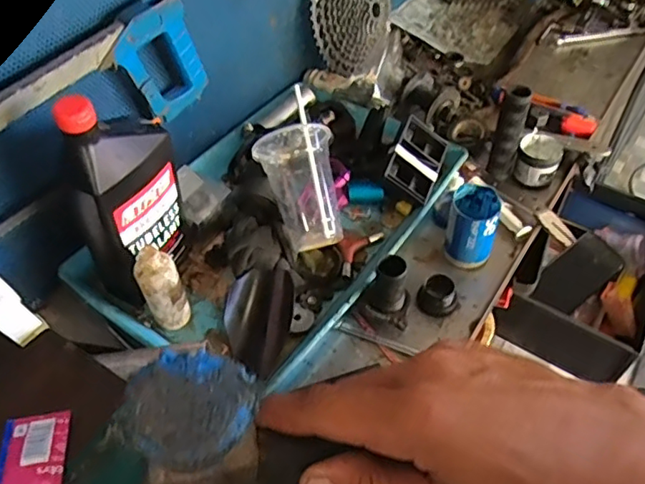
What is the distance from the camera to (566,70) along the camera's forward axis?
92.1cm

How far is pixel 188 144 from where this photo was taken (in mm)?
741

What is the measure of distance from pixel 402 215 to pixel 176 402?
0.537 metres

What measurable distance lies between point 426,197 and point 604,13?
0.609 m

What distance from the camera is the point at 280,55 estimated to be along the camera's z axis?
2.673 feet

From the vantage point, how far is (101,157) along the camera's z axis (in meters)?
0.489

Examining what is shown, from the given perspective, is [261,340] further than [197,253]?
No

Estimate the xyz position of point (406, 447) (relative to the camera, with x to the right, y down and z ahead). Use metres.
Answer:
(0.033, 0.080, 0.224)

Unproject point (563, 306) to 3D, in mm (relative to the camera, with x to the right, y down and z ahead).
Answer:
(421, 113, 998)

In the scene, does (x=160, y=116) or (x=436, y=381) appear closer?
(x=436, y=381)

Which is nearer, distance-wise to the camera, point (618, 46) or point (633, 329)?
point (633, 329)

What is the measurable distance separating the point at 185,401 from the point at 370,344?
1.329ft

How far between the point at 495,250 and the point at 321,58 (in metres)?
0.384

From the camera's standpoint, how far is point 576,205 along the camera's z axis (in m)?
0.970

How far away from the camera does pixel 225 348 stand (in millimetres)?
599

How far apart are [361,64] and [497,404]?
2.447ft

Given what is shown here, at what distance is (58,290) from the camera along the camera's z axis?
2.103 feet

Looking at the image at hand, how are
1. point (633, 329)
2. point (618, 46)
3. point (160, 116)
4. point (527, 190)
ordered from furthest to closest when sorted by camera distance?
point (618, 46)
point (633, 329)
point (527, 190)
point (160, 116)

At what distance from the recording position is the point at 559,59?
0.947 m

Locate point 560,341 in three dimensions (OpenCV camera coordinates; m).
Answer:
(0.359, 0.150, 0.862)

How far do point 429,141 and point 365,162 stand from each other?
87 millimetres

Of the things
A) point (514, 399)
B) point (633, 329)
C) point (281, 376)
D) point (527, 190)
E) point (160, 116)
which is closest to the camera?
point (514, 399)

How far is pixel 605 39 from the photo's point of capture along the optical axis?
98.5 cm
